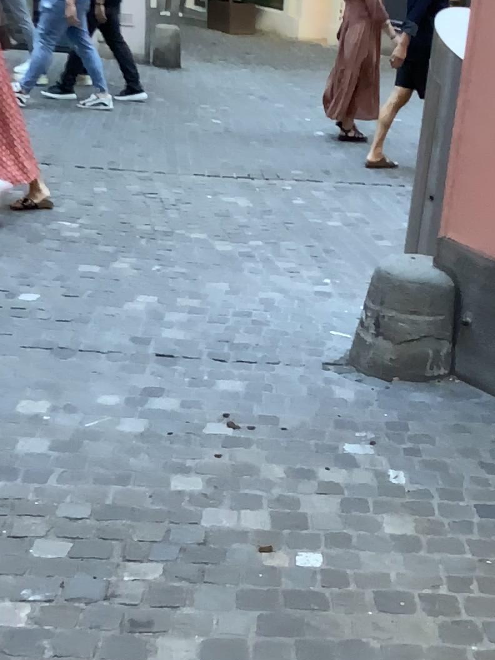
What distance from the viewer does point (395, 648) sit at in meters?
2.08

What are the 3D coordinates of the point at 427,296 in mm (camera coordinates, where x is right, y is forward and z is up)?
(671, 3675, 125)

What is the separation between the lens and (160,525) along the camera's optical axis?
2539 mm

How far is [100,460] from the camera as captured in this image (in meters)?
2.89

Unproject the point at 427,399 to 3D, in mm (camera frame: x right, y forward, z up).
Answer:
(645, 3509, -248)

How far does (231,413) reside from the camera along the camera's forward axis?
3.29m

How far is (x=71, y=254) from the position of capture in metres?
4.90

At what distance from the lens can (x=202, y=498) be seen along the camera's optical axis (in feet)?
8.86

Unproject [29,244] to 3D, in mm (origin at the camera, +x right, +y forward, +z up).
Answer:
(-1062, 4997, 411)

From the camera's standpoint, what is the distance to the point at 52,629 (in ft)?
6.85

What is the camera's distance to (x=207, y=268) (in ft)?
15.9

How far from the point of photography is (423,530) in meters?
2.59
